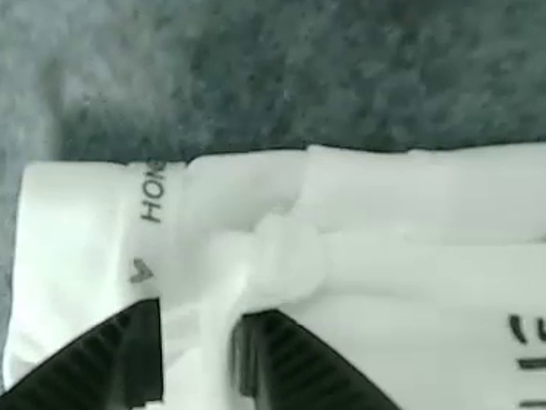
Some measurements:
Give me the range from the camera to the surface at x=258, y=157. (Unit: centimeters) 11.9 cm.
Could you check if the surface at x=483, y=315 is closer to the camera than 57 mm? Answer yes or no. No.
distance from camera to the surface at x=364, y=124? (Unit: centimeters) 12.4 cm.
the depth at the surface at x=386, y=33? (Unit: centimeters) 11.5 cm.
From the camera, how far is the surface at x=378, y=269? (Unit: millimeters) 124 mm.
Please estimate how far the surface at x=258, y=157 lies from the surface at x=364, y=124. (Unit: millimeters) 21 mm.
